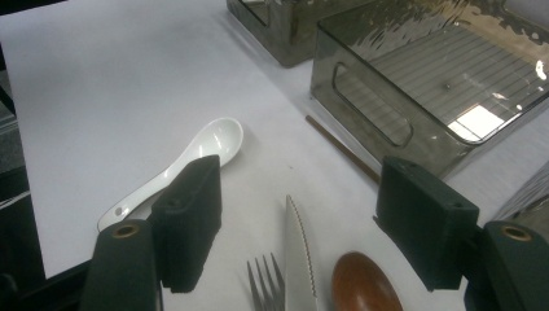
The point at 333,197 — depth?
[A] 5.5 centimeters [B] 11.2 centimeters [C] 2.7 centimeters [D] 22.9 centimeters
D
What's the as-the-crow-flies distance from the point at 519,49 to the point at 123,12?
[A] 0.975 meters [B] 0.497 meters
B
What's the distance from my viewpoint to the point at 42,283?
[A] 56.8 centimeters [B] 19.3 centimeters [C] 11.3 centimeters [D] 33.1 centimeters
B
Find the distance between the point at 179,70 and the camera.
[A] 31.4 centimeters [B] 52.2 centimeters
A
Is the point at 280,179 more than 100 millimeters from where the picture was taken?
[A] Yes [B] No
A
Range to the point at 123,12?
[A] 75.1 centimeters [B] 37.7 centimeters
B
